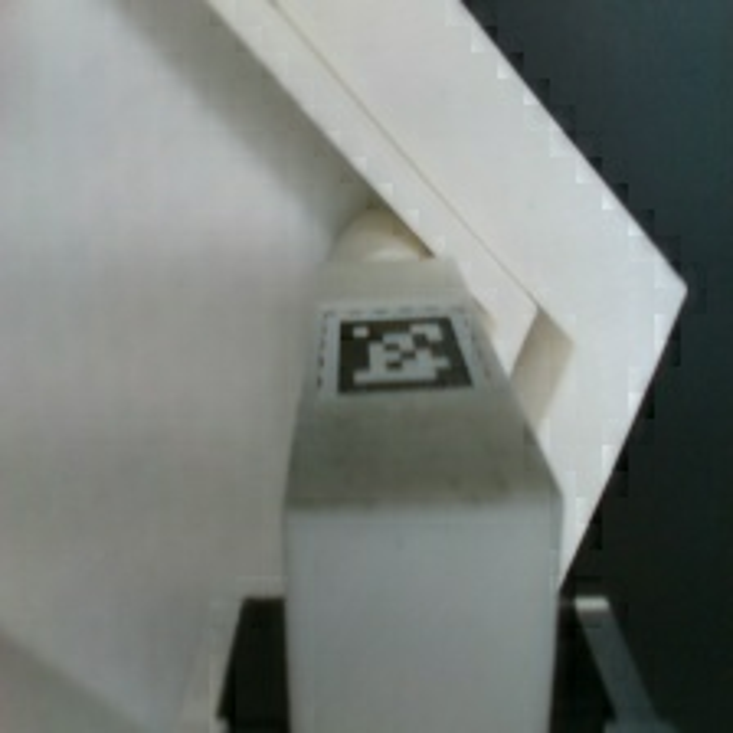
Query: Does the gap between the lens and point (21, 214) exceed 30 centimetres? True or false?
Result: False.
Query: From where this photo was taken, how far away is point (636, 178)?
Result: 14.6 centimetres.
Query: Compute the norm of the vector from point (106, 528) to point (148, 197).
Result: 5.8 centimetres.
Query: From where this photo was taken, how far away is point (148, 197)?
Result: 13.8 centimetres.
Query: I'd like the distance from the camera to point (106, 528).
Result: 15.4 centimetres.
